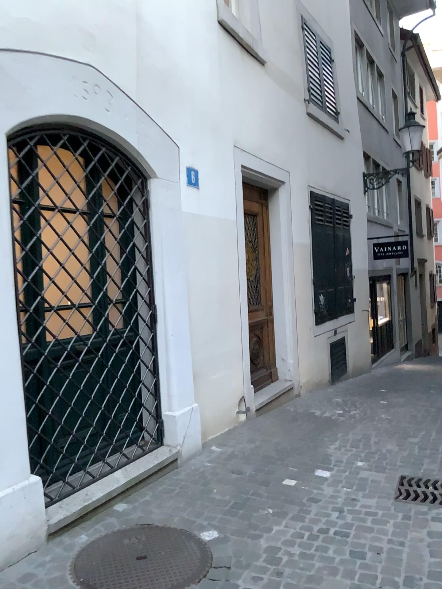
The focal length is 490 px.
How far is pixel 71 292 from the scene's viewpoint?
3270 mm

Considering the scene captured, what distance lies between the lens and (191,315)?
14.3ft

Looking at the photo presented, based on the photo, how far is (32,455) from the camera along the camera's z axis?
2920 millimetres

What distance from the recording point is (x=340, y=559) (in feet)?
8.20

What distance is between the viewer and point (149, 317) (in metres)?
3.77

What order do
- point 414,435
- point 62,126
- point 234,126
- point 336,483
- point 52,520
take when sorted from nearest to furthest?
1. point 52,520
2. point 62,126
3. point 336,483
4. point 414,435
5. point 234,126

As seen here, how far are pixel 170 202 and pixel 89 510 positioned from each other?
233 centimetres

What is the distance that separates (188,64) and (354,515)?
3.71 metres

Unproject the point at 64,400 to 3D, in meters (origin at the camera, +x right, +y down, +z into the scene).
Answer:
(-1.03, 0.74, 3.25)

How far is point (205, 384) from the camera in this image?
4594 mm

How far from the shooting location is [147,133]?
3.75 m

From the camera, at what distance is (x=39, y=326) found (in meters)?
3.09

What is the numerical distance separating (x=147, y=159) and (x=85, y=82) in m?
0.74

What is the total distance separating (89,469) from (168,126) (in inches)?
105

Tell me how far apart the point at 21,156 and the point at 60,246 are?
588 millimetres

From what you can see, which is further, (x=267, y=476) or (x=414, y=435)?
(x=414, y=435)

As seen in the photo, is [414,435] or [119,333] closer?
[119,333]

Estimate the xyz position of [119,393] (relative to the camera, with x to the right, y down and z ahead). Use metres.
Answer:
(-0.73, 0.77, 3.60)

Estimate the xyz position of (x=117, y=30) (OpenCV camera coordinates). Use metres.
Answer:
(-0.71, -1.78, 3.39)

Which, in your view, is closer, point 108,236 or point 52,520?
point 52,520

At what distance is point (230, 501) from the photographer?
3.23m

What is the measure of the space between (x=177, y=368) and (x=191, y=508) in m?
1.21

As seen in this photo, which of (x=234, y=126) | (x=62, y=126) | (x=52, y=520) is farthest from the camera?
(x=234, y=126)
